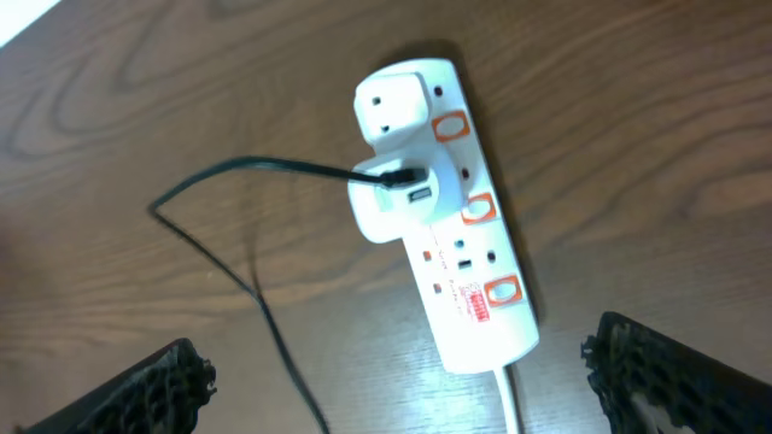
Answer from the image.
To be level with the white adapter seen at (440, 212), the gripper must still advance 13cm.
Measured against the claw, the white adapter seen at (440, 212) lies right.
